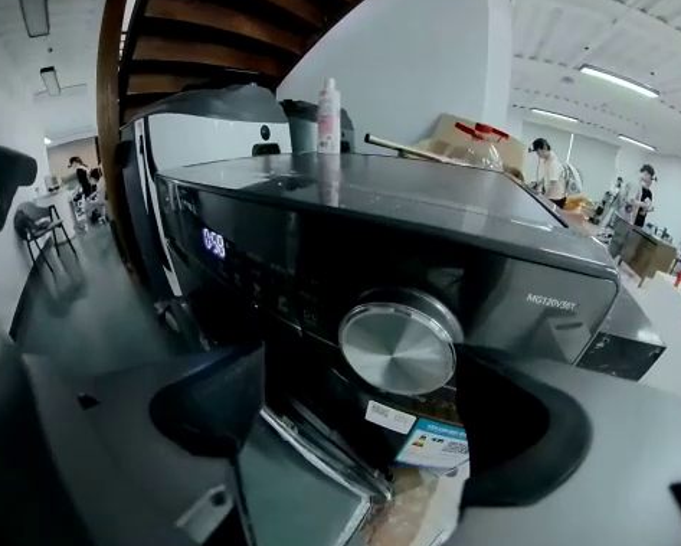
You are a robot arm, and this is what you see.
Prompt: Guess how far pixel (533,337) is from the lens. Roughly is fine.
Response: 9 centimeters

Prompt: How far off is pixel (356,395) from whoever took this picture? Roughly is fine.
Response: 17 centimeters

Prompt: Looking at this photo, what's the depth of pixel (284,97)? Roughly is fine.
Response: 149 centimeters

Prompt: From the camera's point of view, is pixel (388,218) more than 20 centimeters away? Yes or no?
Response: no

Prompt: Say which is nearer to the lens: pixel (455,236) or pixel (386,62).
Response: pixel (455,236)

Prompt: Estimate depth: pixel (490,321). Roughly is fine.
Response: 10 centimeters

